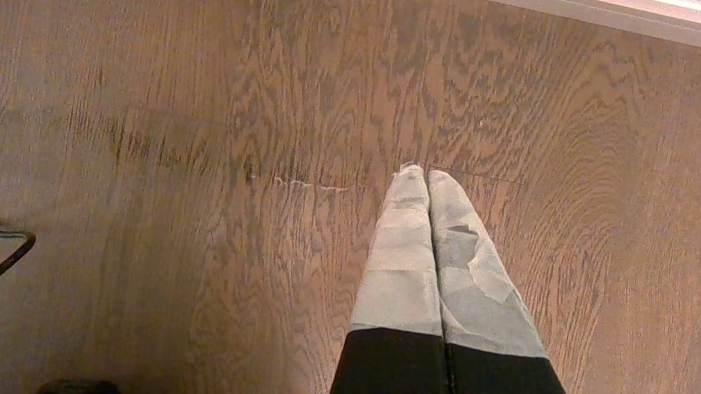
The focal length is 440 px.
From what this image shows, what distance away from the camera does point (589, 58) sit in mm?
559

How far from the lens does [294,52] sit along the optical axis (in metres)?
0.58

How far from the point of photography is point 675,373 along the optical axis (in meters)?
0.58

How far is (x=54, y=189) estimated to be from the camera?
596 mm

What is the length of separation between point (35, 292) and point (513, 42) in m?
0.70

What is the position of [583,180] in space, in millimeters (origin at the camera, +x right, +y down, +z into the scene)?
(311, -22, 567)

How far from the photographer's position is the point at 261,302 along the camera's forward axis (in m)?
0.59

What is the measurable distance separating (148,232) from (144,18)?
0.893 feet

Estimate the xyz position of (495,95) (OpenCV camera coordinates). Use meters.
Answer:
(0.190, -0.132, 0.566)

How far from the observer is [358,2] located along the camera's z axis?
57.0cm

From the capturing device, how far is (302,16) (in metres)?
0.57

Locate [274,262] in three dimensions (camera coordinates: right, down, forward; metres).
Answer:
(-0.097, 0.085, 0.587)

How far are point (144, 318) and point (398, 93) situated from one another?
44.3 cm

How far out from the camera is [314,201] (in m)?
0.58

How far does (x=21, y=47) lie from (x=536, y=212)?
69.4cm

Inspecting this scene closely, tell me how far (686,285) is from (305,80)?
0.58 m

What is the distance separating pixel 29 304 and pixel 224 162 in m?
0.32

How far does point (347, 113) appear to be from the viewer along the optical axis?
0.58 meters
